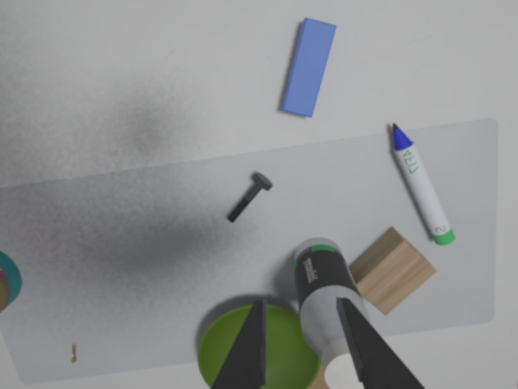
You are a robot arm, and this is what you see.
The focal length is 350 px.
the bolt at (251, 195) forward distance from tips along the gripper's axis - 0.17 m
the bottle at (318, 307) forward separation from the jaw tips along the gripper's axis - 0.09 m
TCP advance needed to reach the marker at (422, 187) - 0.17 m
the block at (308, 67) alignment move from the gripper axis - 0.02 m to the right, then 0.10 m up
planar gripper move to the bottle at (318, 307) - 0.02 m to the right, then 0.06 m down
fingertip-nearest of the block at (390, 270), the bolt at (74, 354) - the block
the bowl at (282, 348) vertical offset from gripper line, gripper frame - 0.17 m down
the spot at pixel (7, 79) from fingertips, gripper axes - 0.23 m to the left, then 0.09 m up, then 0.18 m forward
